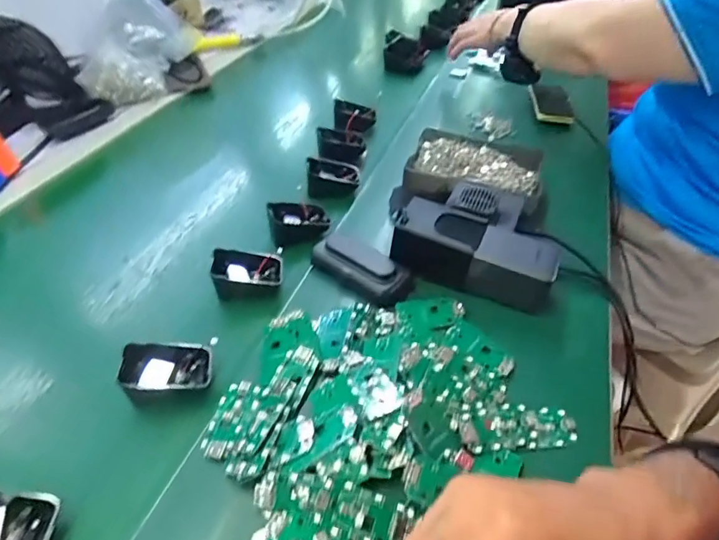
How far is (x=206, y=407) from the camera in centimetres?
41.5

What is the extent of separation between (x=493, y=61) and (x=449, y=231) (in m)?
0.607

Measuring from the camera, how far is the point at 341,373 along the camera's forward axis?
386mm

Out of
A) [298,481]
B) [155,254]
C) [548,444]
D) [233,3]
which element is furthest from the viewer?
[233,3]

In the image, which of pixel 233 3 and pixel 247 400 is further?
pixel 233 3

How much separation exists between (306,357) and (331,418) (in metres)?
0.069

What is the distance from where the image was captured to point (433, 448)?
1.144 feet

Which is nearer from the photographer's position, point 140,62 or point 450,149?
point 450,149

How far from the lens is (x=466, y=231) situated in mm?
475

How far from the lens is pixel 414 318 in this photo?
453mm

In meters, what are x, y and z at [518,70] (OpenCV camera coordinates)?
(0.246, -0.308, 0.750)

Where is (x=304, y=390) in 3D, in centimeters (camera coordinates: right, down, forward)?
(-4.4, 9.7, 39.2)

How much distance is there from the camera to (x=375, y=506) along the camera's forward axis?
32.2cm

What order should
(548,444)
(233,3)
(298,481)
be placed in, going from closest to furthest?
(298,481) < (548,444) < (233,3)

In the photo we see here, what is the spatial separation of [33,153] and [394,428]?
65.7cm

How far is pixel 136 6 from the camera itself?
2.499 feet

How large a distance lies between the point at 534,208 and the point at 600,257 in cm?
22.9

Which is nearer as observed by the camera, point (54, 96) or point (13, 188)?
point (13, 188)

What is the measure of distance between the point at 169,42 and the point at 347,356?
0.661 meters

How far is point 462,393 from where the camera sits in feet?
1.263

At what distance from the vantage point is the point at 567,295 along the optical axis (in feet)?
1.593

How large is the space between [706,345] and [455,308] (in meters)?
0.495

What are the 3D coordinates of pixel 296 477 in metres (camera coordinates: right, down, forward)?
(-0.043, 0.140, 0.326)
